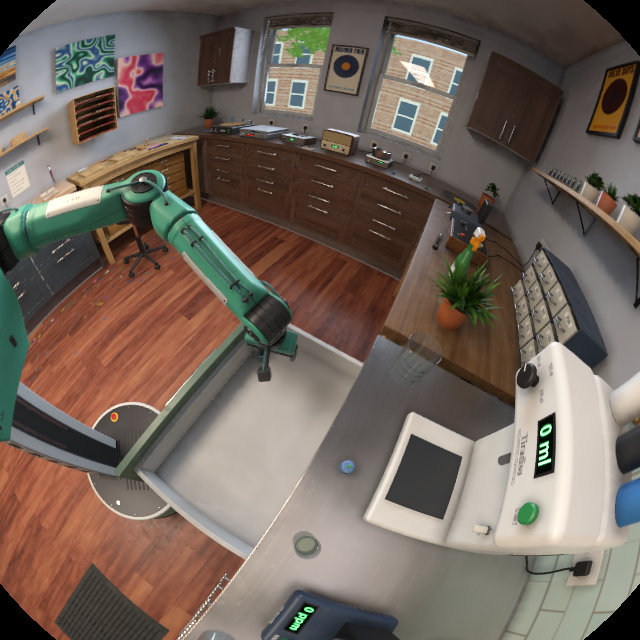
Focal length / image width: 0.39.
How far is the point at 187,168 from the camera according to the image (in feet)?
7.87

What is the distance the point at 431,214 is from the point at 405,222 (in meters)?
0.60

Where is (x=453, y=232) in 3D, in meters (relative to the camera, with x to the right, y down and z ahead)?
(0.585, -0.384, 0.943)

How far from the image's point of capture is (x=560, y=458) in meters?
0.12

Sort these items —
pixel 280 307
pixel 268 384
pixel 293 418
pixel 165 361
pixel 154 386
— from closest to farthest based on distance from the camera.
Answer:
1. pixel 280 307
2. pixel 293 418
3. pixel 268 384
4. pixel 154 386
5. pixel 165 361

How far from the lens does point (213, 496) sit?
1.400 ft

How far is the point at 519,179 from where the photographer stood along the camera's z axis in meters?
1.46

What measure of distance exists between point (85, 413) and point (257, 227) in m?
2.27

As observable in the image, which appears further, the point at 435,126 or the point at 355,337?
the point at 435,126

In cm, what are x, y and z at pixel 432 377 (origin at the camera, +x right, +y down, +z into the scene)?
(27.2, 13.9, 55.2)

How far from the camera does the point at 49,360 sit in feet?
3.62

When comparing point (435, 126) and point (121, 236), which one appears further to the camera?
point (435, 126)

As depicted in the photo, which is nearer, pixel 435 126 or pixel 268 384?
pixel 268 384

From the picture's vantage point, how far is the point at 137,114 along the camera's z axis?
1.50 metres

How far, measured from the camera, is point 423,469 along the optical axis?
0.39 m

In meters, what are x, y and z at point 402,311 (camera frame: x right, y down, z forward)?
(0.231, -0.024, 0.675)

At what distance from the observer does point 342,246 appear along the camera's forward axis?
7.550 feet

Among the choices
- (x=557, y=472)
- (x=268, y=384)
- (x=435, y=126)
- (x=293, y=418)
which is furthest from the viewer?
(x=435, y=126)

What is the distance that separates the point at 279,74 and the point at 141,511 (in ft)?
63.27

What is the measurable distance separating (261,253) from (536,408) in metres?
2.23

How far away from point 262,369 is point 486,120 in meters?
2.18

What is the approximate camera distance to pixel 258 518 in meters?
0.42

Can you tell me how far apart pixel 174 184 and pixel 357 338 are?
2.45m
